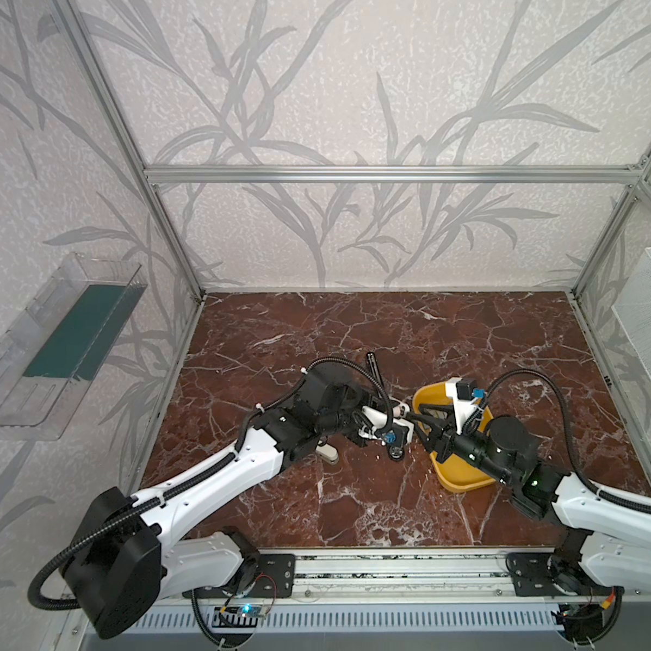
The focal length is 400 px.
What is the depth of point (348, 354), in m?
1.085
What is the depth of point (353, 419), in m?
0.675
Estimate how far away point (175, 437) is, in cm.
93.7
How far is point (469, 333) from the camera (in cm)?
114.3
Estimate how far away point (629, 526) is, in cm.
50.9
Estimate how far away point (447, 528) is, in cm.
81.4
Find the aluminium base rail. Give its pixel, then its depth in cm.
(262, 574), 74.8 cm
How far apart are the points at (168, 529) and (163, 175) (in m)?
0.824
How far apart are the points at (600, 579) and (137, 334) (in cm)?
106.1
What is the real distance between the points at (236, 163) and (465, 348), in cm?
75.3
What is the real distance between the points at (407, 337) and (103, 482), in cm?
78.4
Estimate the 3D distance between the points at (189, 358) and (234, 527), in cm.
53.5
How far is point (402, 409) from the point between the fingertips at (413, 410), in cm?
2.1
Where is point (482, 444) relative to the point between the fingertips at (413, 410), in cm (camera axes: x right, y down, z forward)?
10.6, 3.7, -9.5
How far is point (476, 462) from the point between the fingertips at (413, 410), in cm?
14.7
